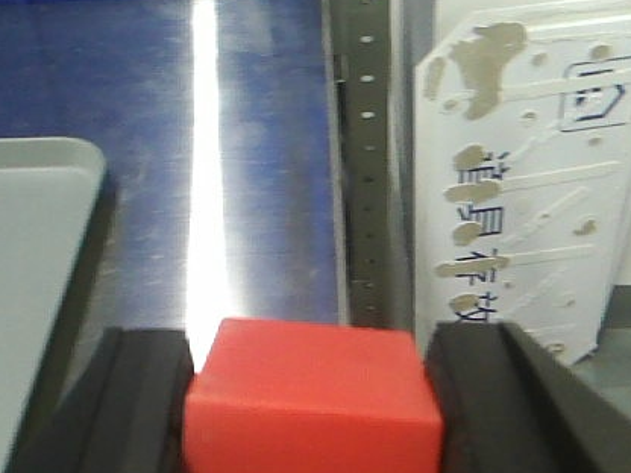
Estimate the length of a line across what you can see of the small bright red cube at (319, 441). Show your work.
True size ≈ 3.3 cm
Edge pixels: (182, 439), (442, 443)
Size in the image = √((442 - 182)² + (443 - 439)²) = 260 px
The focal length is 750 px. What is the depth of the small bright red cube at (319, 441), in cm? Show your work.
Depth = focal length · true size / size in the image = 750 · 3.3 / 260 = 9.5 cm
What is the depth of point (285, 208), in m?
0.403
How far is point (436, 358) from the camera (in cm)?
10.8
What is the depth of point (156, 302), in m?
0.360
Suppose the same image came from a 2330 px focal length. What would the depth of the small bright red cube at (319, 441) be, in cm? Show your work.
Depth = focal length · true size / size in the image = 2330 · 3.3 / 260 = 29.6 cm
